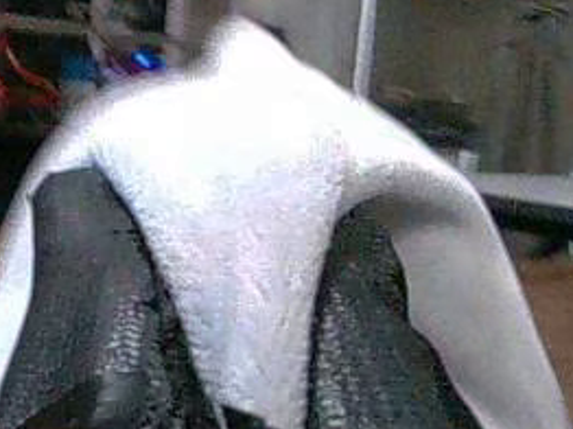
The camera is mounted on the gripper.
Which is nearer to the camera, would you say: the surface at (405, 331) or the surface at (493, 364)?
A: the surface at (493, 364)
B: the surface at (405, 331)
B: the surface at (405, 331)
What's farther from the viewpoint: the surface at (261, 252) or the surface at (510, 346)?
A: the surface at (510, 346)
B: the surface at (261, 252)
A: the surface at (510, 346)
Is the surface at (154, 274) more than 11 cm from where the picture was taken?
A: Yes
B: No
B: No
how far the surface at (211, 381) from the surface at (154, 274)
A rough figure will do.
1 cm
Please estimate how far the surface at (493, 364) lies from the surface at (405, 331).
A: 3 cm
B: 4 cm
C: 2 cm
B: 4 cm
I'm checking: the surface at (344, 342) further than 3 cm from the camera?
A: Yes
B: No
A: Yes
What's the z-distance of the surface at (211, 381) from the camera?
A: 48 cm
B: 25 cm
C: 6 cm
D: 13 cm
C: 6 cm
